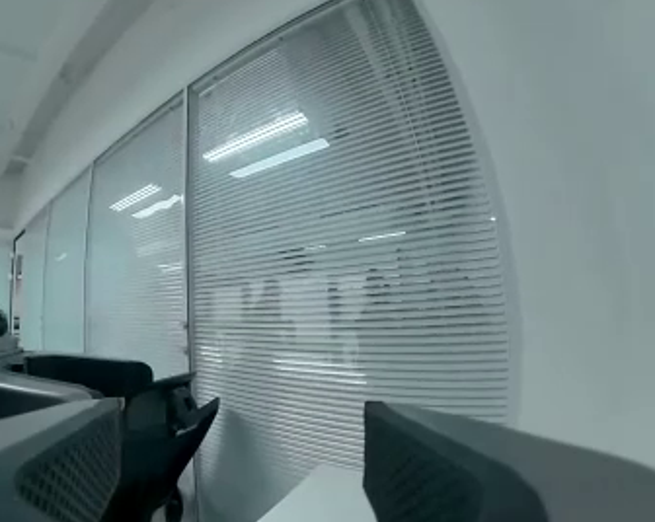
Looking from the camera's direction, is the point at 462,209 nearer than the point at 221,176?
Yes

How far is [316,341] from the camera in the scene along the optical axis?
91.9 cm

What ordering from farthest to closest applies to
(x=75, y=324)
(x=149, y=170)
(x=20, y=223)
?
(x=20, y=223), (x=75, y=324), (x=149, y=170)

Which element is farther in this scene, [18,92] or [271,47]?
[18,92]

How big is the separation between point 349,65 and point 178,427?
1.303 m

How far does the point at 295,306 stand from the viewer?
95.7 centimetres

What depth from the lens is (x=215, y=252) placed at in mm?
1102

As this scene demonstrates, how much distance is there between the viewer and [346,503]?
629 mm

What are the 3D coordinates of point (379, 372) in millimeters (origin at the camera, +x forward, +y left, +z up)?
(843, -156, -317)

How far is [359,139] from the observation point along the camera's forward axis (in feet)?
3.063

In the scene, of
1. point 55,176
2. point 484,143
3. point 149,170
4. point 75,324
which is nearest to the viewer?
point 484,143

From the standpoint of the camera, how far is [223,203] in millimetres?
1114

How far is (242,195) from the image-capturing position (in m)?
1.080

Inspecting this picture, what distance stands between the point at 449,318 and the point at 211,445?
990 mm

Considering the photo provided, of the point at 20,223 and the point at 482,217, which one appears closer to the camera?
the point at 482,217

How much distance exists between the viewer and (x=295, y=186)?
1.002 metres

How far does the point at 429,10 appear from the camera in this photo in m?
0.845

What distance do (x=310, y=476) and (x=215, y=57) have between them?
1781 millimetres

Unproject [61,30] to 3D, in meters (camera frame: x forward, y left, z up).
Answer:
(1.321, 1.967, 1.931)

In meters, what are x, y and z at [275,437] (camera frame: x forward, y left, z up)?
(0.924, 0.147, -0.610)

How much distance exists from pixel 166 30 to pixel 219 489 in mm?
2647

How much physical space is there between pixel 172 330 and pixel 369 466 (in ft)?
4.202

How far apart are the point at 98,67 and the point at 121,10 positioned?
679 millimetres
